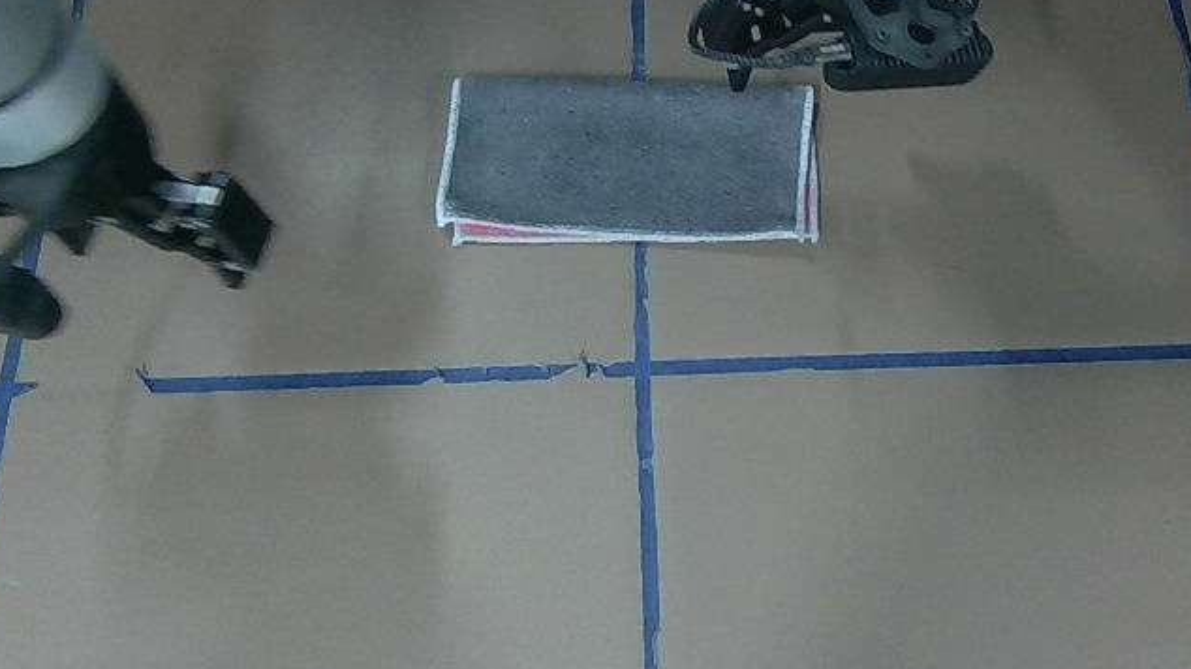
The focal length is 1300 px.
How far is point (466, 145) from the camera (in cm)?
88.3
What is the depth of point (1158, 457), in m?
0.819
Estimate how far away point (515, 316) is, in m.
0.843
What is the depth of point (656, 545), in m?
0.786
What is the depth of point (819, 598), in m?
0.782
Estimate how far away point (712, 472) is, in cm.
81.1
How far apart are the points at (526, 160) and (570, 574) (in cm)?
27.6
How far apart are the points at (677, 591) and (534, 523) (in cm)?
9.6
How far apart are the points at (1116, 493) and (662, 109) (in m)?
0.389
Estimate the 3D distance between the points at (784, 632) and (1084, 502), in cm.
20.6
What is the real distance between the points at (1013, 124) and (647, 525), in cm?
37.8
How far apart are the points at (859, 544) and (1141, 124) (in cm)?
36.3
